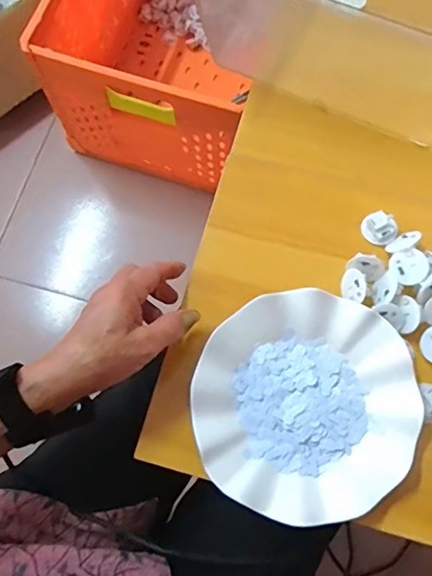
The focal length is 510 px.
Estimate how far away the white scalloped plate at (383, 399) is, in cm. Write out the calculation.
Edges: (308, 287), (308, 527)
Real span ≈ 20.3 cm
Apparent span = 527 − 287 = 240 px
Distance = focal length × real span ÷ apparent span = 510 × 20.3 ÷ 240 = 43.1 cm
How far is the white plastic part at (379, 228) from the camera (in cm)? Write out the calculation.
Edges: (360, 228), (398, 228)
Real span ≈ 3.6 cm
Apparent span = 398 − 360 = 38 px
Distance = focal length × real span ÷ apparent span = 510 × 3.6 ÷ 38 = 48.3 cm
